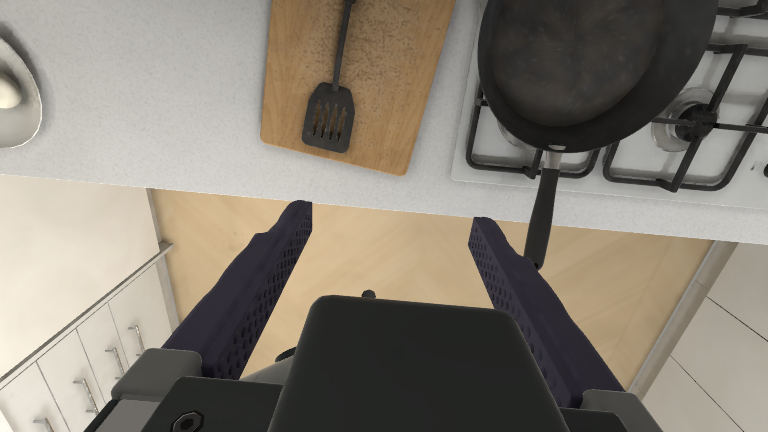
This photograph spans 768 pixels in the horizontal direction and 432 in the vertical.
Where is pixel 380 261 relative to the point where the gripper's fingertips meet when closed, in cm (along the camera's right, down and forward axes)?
(-2.2, 23.5, 155.5)

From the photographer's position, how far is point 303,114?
52.1 cm

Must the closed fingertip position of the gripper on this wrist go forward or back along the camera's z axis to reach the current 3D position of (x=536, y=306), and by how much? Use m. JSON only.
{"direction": "back", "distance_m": 0.066}

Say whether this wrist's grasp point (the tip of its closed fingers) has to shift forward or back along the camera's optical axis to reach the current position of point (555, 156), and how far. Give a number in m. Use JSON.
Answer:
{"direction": "forward", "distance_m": 0.295}

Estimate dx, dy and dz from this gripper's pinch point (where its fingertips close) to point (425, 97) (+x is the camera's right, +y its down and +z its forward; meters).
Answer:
(0.060, -0.186, 0.337)

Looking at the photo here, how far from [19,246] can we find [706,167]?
168.7cm

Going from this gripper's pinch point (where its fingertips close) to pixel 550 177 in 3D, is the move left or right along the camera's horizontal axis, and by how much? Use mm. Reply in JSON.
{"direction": "right", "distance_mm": 234}

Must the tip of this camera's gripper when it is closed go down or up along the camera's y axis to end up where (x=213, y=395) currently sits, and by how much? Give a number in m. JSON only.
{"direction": "down", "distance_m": 0.027}

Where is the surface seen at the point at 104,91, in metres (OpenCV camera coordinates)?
(-0.456, -0.203, 0.535)

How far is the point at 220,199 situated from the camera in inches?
62.99

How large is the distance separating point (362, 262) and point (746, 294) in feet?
5.587

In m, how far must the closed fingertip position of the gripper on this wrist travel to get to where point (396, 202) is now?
0.436

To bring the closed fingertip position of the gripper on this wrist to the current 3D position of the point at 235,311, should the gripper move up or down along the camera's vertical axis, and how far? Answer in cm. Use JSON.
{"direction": "down", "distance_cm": 2.2}

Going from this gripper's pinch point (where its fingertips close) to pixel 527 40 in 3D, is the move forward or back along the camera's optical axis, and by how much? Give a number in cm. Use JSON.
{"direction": "forward", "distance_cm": 27.5}

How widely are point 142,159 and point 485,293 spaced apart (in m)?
1.644

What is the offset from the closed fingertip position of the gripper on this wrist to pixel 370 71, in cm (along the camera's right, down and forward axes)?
(-2.4, -22.1, 32.4)

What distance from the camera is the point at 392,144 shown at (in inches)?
21.14

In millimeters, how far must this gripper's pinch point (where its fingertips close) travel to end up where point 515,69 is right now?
400

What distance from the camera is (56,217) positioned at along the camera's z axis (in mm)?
1076

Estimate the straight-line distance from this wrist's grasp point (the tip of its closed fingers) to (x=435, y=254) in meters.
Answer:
1.564
